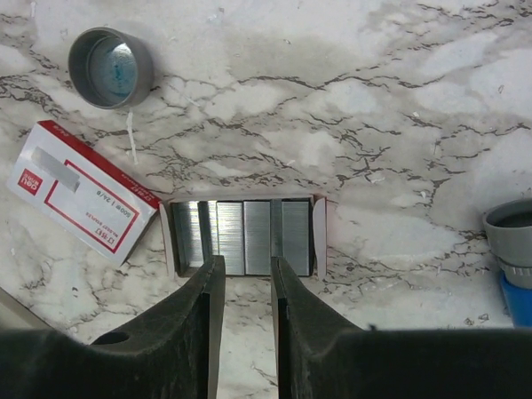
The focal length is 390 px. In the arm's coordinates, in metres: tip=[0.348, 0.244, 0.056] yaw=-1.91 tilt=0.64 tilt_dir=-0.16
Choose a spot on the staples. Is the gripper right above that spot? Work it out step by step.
Staples: at (258, 233)
Spot straight below the gripper: (263, 234)
Offset right in the image ≈ -0.003 m
Offset up in the image ≈ 0.001 m
Image right, in the arm's axes = (cos(yaw), sin(yaw)) = (cos(-1.91), sin(-1.91)) = (-0.333, -0.943)
Image up, in the arm's axes = (-sin(yaw), cos(yaw)) = (0.943, -0.333)
Move = offset right × image right + offset up × image up = -0.003 × (-0.333, -0.943) + 0.001 × (0.943, -0.333) = (0.002, 0.002) m
New position = tip + move = (0.348, 0.244) + (0.002, 0.002) = (0.350, 0.246) m
Length of the move = √(0.002² + 0.002²) = 0.003 m
Lined up (within 0.02 m)? 0.003 < 0.02, so yes
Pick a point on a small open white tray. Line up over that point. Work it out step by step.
Small open white tray: at (169, 240)
Spot straight below the gripper: (263, 234)
Offset right in the image ≈ -0.048 m
Offset up in the image ≈ -0.003 m
Image right, in the arm's axes = (cos(yaw), sin(yaw)) = (cos(-1.91), sin(-1.91)) = (-0.333, -0.943)
Image up, in the arm's axes = (-sin(yaw), cos(yaw)) = (0.943, -0.333)
Move = offset right × image right + offset up × image up = -0.048 × (-0.333, -0.943) + (-0.003) × (0.943, -0.333) = (0.013, 0.046) m
New position = tip + move = (0.348, 0.244) + (0.013, 0.046) = (0.361, 0.290) m
Length of the move = √(0.013² + 0.046²) = 0.048 m
Lined up before moving (within 0.02 m)? 0.048 ≥ 0.02, so no
